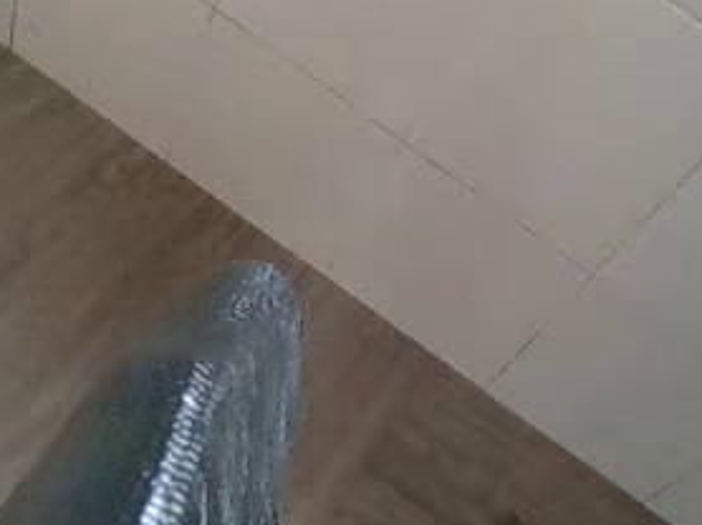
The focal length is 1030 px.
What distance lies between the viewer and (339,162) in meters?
0.932

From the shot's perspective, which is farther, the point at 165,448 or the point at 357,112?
the point at 357,112

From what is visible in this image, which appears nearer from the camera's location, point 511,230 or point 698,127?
point 698,127

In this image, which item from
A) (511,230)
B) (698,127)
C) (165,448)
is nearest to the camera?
(165,448)

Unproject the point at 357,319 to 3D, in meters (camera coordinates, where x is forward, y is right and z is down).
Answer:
(1.018, 0.008, 0.055)

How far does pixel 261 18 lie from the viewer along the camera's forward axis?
87.1cm

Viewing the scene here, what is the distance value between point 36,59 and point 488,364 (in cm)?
54.6

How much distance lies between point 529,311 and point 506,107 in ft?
0.706

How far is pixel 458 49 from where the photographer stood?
78.9 centimetres

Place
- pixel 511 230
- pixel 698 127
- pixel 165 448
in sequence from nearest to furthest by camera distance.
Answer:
pixel 165 448 < pixel 698 127 < pixel 511 230

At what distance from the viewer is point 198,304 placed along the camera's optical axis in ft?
0.291

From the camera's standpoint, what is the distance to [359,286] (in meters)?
1.025

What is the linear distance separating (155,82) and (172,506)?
958 mm

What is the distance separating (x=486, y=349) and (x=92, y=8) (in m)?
0.491

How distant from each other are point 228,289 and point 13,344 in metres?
0.841

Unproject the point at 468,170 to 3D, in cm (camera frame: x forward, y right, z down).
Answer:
(86.0, 10.0, -7.8)

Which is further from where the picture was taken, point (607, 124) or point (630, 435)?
point (630, 435)

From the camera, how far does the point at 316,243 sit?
102.0 cm

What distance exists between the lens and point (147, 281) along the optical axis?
37.86 inches

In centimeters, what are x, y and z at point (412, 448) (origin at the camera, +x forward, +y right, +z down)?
(95.9, 5.9, 17.2)

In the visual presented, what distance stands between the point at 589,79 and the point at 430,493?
0.409m

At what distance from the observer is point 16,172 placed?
0.978 metres

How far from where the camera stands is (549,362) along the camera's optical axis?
96.0 centimetres
